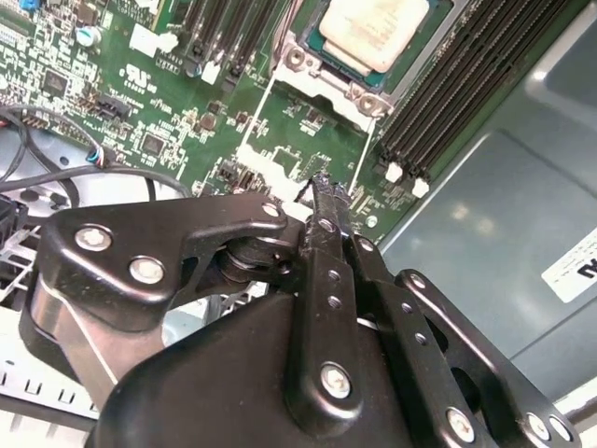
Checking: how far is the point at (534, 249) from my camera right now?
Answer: 15.4 centimetres
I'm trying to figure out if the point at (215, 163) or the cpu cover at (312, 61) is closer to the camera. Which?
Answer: the cpu cover at (312, 61)
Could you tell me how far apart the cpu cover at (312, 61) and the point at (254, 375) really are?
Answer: 17.1 centimetres
